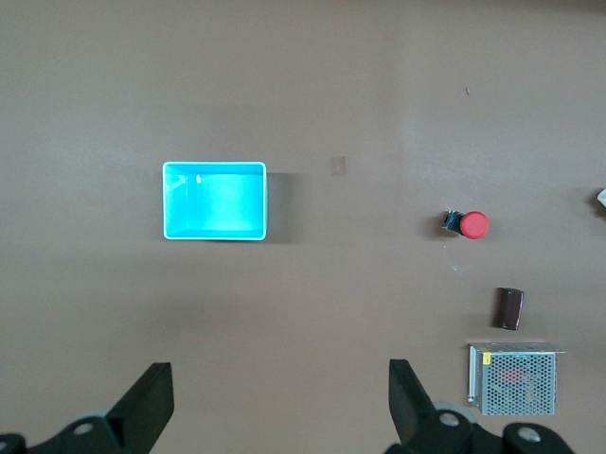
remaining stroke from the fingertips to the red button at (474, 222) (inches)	13
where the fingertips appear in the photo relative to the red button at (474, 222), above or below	below
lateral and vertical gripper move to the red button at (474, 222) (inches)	right 9, then up 2
